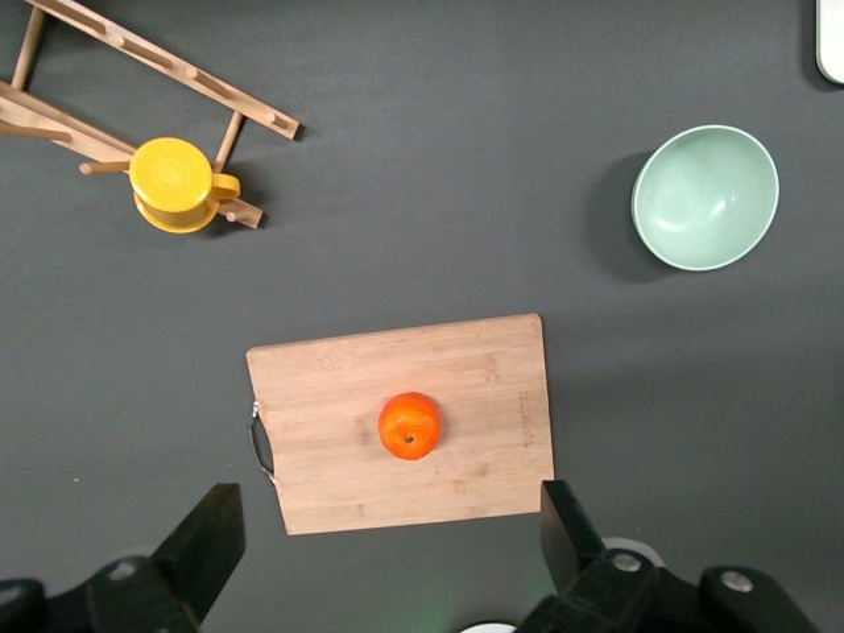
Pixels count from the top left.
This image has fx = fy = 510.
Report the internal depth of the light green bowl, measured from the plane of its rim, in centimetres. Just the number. 3.7
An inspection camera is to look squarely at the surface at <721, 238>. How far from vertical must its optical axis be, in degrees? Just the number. 45
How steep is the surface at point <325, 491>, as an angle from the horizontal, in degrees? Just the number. 1
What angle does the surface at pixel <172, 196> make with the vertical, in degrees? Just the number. 61
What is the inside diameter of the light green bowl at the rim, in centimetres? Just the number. 12.4
